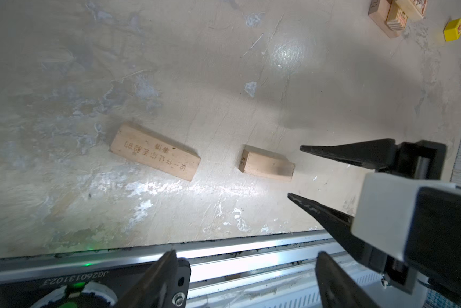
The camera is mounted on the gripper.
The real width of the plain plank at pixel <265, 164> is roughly 25 mm.
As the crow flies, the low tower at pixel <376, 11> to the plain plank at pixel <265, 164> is 280 mm.
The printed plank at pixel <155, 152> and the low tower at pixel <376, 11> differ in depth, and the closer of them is the printed plank.
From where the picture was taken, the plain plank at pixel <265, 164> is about 222 mm away.
